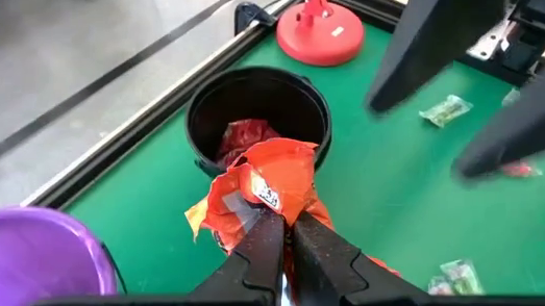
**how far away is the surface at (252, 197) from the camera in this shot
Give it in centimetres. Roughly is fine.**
About 10 cm

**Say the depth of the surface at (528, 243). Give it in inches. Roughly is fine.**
About 16 in

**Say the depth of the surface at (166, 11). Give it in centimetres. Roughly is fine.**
About 205 cm

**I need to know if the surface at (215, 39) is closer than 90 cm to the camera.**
No

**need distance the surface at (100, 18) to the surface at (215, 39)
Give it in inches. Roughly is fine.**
About 29 in

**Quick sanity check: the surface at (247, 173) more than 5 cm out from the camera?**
Yes

